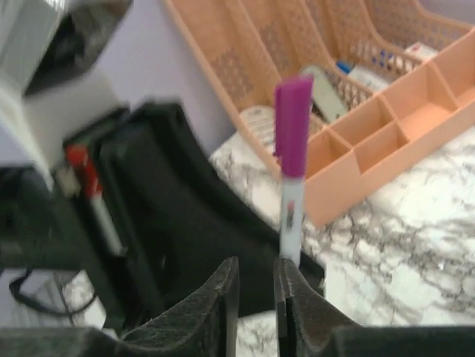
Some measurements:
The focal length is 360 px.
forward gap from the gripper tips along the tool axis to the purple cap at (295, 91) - 3.9 centimetres
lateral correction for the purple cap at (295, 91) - 1.5 centimetres right
